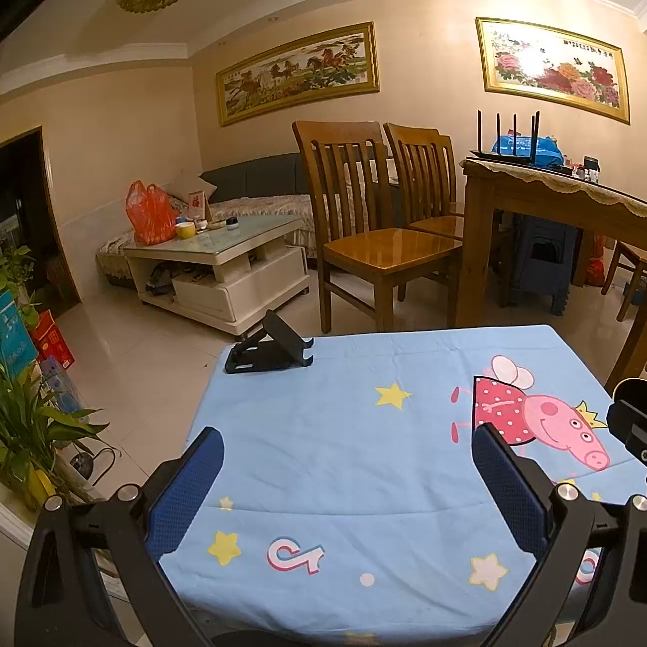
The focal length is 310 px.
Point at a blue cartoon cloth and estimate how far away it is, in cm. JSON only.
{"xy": [345, 519], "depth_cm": 27.3}
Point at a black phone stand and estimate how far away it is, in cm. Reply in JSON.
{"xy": [284, 351], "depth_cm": 49.7}
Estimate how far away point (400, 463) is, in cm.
32.7
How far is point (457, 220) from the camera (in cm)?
143.0
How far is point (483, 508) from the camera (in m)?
0.261
